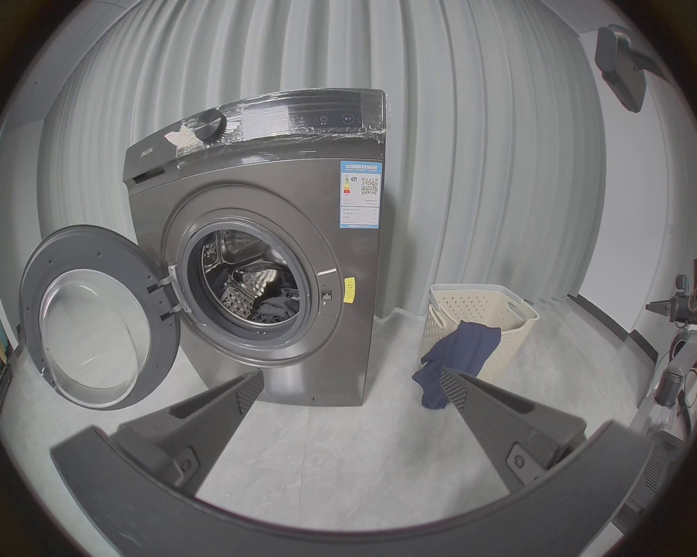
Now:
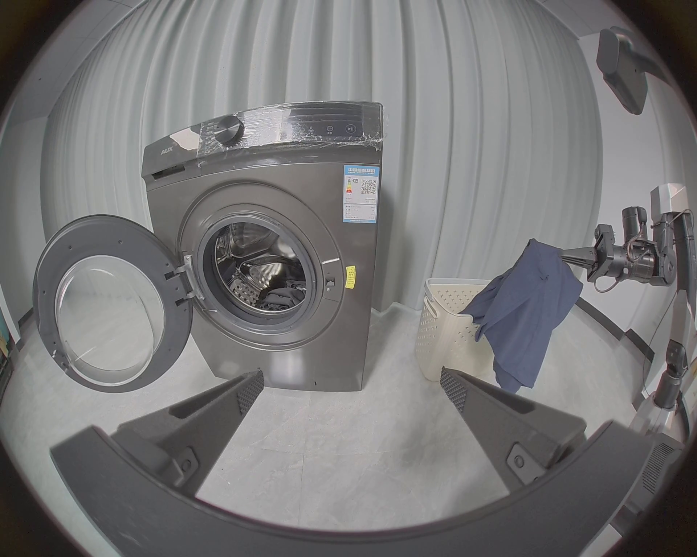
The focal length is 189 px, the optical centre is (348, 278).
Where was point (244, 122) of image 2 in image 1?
[226, 115]
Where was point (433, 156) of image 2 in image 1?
[436, 155]
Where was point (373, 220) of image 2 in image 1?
[374, 225]
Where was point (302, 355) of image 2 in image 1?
[299, 371]
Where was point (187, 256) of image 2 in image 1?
[172, 266]
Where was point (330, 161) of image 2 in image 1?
[325, 157]
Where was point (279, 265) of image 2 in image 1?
[274, 272]
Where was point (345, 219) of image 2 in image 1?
[343, 224]
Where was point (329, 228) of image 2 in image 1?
[324, 234]
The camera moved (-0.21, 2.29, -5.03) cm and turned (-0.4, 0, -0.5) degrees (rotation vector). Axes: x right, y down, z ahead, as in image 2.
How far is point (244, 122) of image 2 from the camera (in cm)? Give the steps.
Same point in image 1: (226, 115)
Lens distortion: too large to triangulate
Depth ≈ 27.2 cm
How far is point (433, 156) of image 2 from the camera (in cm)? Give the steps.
Same point in image 1: (436, 155)
Lens distortion: too large to triangulate
Depth ≈ 76.5 cm
